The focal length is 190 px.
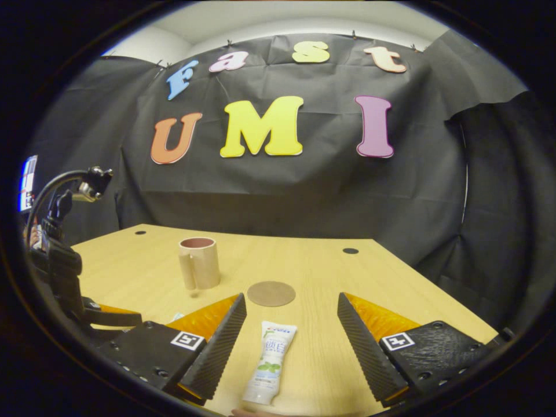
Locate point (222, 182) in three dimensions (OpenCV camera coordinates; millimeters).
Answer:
(-225, -120, 719)

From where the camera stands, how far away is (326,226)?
67.9 centimetres

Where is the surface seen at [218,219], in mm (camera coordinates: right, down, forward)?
(-248, 51, 742)

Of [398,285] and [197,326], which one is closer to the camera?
[197,326]

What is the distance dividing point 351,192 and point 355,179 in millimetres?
55

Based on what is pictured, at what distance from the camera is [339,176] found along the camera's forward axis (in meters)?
0.640

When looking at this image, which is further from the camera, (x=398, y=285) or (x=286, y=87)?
(x=286, y=87)

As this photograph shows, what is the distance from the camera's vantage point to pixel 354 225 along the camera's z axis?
0.651 m

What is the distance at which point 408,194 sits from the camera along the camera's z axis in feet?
1.856

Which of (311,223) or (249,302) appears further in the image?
(311,223)

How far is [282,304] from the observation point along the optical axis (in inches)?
10.67

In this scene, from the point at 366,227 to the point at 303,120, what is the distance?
1.744ft

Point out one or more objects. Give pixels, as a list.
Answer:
- tube (271, 362)

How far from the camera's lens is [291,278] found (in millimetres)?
366

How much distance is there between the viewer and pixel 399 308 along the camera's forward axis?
0.218 m

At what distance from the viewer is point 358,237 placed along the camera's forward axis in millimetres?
653

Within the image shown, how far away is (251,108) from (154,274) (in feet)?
2.546

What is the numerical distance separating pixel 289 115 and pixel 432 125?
0.614 meters
